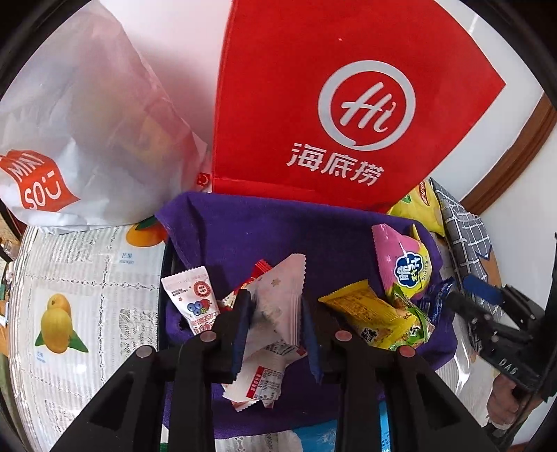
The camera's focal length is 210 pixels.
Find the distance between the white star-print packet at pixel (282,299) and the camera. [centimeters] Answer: 12
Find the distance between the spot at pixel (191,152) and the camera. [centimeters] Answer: 20
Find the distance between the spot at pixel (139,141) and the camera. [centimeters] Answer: 13
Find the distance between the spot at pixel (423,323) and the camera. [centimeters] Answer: 16
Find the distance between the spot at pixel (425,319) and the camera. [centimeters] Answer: 17
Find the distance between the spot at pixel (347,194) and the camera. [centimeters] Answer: 22
